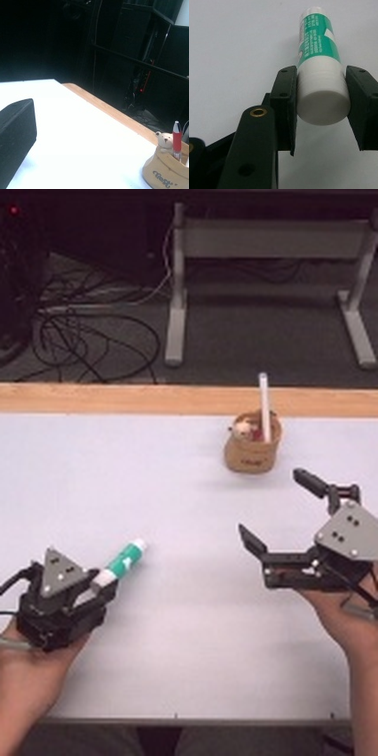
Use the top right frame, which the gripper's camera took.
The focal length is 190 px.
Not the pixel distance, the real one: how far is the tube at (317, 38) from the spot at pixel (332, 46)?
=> 1.2 centimetres
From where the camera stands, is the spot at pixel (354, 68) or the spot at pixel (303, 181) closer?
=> The spot at pixel (354, 68)
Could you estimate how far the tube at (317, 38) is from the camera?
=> 12.1 centimetres
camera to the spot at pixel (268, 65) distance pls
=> 17.1 centimetres
